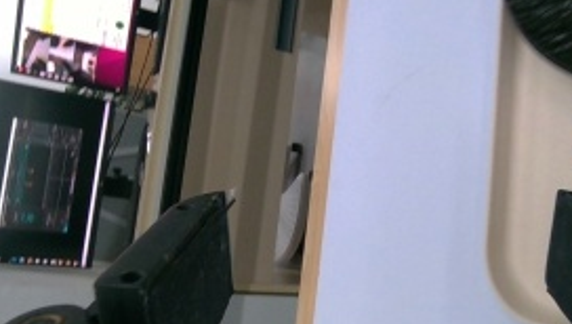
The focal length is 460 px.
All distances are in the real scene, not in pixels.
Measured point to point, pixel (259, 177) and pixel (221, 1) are 0.55 m apart.
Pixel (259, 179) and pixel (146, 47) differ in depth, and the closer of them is pixel (259, 179).
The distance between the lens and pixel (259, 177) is 1.47 m.
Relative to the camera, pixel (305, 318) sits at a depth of 0.49 m.
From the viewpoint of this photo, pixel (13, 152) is 1.61 m away.
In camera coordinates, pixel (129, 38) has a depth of 1.72 m.
